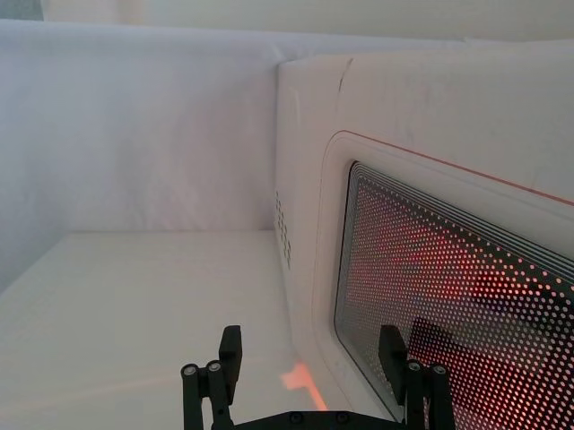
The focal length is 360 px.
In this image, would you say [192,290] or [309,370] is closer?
[309,370]

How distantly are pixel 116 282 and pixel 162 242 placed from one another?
10.9 cm

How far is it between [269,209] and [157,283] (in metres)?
0.210

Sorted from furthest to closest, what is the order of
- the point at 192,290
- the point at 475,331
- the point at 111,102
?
the point at 111,102 > the point at 192,290 > the point at 475,331

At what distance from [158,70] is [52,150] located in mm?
192

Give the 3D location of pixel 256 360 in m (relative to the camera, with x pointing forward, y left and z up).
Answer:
(0.337, 0.032, -0.138)

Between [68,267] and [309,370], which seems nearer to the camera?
[309,370]

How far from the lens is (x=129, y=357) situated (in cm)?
32.9

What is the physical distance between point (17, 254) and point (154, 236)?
0.217 m

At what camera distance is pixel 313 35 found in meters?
0.486

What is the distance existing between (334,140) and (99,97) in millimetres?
399

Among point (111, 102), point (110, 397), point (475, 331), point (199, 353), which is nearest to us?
point (475, 331)

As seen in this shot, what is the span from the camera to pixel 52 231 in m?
0.542

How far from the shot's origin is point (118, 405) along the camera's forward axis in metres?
0.285

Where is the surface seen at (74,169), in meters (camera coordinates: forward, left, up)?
(0.515, 0.314, 0.067)

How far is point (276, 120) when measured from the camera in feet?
1.678

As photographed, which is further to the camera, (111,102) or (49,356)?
(111,102)

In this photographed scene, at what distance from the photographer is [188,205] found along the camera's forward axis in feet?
1.821

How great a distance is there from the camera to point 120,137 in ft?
1.660

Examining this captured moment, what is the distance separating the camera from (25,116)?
0.482 metres

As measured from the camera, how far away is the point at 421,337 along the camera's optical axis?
0.567 feet

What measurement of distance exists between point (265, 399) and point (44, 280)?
31.4 cm

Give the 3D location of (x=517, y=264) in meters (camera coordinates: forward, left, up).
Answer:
(0.116, -0.075, -0.016)
